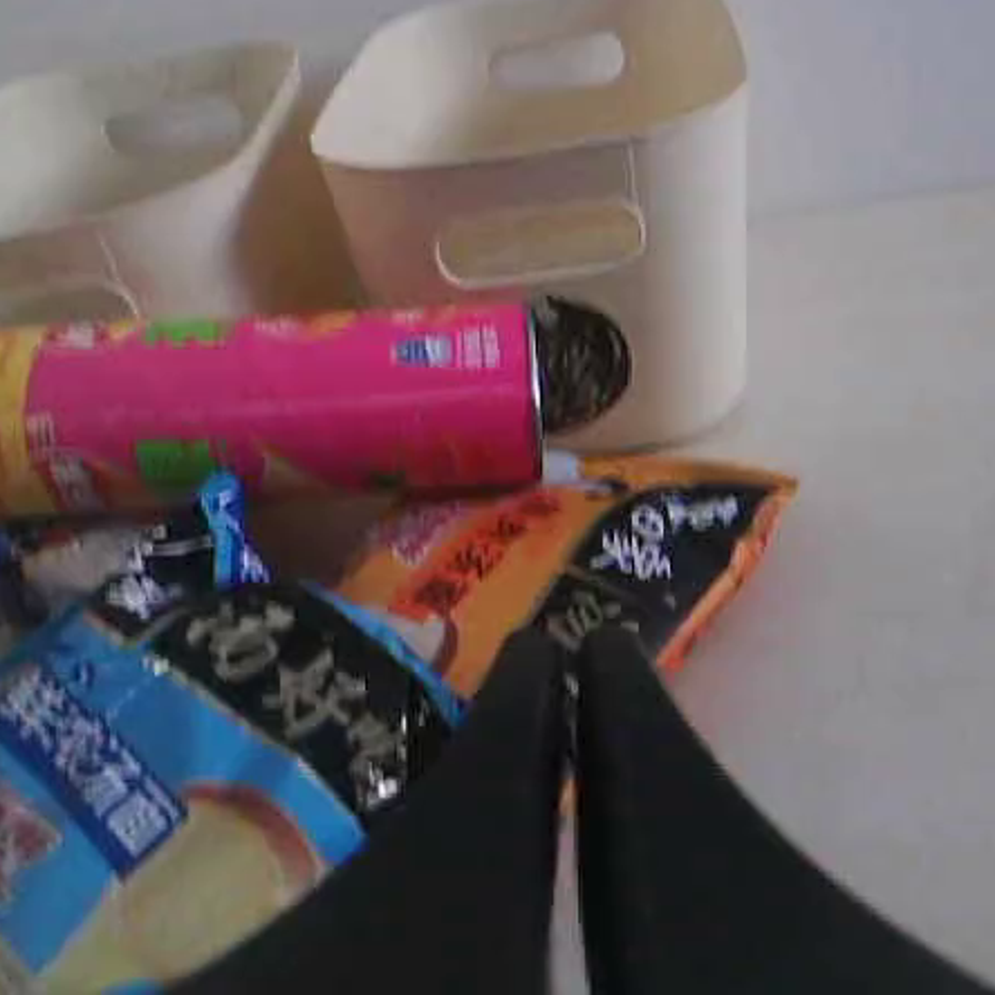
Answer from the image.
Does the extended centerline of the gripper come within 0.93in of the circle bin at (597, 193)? Yes
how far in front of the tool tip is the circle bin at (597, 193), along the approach 30.4cm
